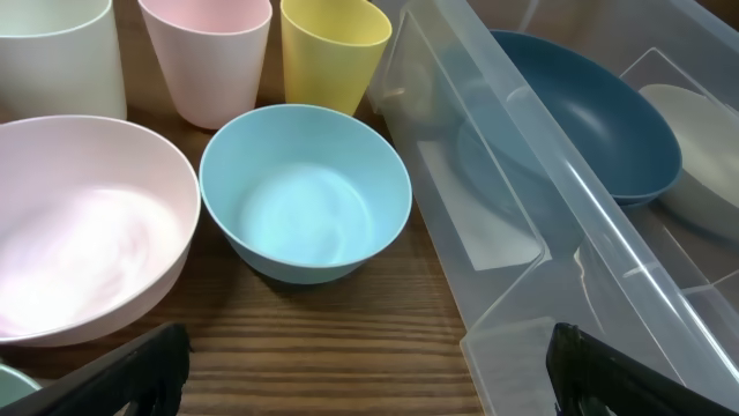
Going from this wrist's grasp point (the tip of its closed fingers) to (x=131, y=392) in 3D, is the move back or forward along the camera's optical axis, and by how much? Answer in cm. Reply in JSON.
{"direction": "back", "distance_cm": 2.1}

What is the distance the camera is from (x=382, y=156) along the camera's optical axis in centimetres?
24.7

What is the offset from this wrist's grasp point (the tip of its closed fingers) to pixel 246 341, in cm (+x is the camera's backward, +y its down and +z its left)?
(-10.1, 3.6, 6.4)

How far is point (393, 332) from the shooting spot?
0.719ft

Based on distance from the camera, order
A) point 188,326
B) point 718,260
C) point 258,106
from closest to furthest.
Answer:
1. point 188,326
2. point 258,106
3. point 718,260

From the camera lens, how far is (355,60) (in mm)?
248

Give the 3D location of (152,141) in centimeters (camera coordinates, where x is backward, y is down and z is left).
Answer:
(-20.5, -3.7, 12.0)

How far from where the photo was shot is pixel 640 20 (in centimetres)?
38.1

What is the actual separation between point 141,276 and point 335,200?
0.409 ft

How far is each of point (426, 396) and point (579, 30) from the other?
0.400 m

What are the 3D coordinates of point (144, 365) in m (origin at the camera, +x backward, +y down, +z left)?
(-0.078, 0.033, 0.047)

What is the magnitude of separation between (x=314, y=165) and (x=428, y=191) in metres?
0.084

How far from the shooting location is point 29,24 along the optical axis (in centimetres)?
22.6

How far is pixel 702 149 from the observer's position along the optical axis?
0.336m

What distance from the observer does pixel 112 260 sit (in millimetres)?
202

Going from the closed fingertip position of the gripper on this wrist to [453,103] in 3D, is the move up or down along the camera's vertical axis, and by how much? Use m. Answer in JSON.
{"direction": "up", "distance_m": 0.095}

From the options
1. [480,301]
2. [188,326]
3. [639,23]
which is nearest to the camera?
[188,326]

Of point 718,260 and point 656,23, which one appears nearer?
point 718,260

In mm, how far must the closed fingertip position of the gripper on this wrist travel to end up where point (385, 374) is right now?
123

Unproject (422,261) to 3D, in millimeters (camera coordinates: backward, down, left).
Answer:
(-253, 36, -35)

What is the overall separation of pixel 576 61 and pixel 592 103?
42 millimetres

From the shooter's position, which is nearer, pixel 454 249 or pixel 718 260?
pixel 454 249

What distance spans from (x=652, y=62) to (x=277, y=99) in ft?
1.244

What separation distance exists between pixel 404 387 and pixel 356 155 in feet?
0.488

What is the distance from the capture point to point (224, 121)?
0.884ft

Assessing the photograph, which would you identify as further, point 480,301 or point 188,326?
point 480,301

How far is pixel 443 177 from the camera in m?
0.242
